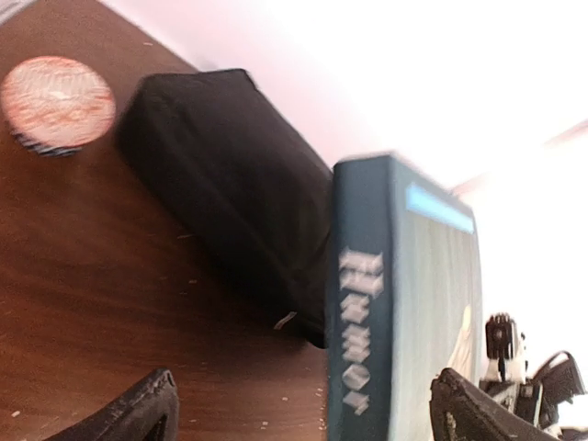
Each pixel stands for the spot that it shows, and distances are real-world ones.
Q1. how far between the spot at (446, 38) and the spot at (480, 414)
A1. approx. 703 mm

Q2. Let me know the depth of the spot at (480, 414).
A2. approx. 61 mm

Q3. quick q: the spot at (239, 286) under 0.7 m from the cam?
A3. yep

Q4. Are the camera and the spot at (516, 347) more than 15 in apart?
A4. nope

